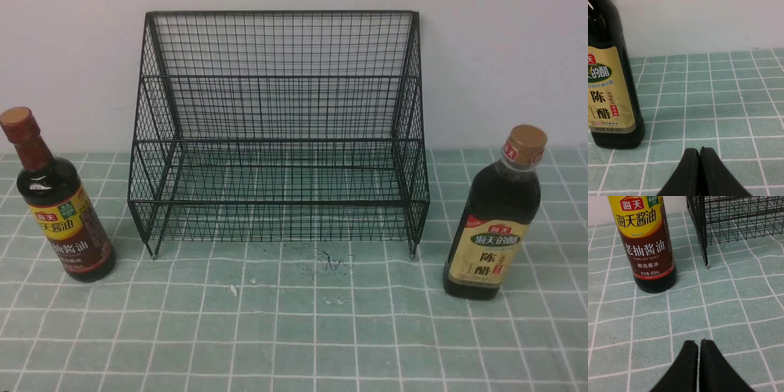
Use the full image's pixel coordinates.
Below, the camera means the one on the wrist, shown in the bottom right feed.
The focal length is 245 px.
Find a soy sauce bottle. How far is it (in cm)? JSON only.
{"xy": [646, 250], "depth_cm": 29.4}
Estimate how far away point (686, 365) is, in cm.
8.9
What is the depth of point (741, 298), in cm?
32.4
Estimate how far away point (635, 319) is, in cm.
31.1
